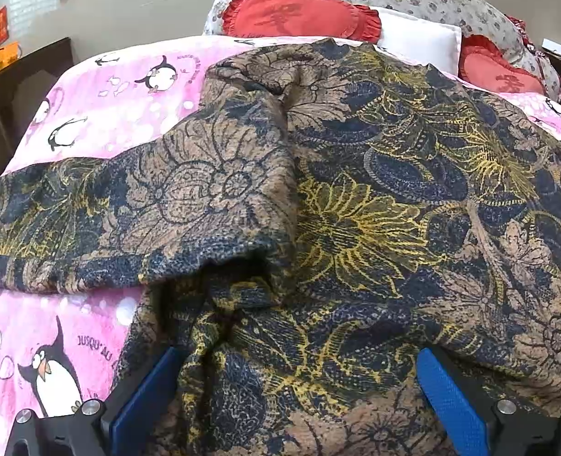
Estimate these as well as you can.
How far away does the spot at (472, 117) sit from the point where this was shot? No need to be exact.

18 centimetres

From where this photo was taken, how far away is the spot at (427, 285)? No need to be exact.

11 centimetres

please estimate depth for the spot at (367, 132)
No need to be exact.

19 centimetres

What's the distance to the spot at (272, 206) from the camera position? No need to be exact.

10 centimetres

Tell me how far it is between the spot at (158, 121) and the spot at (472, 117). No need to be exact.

26 centimetres

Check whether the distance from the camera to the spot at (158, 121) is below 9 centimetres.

No

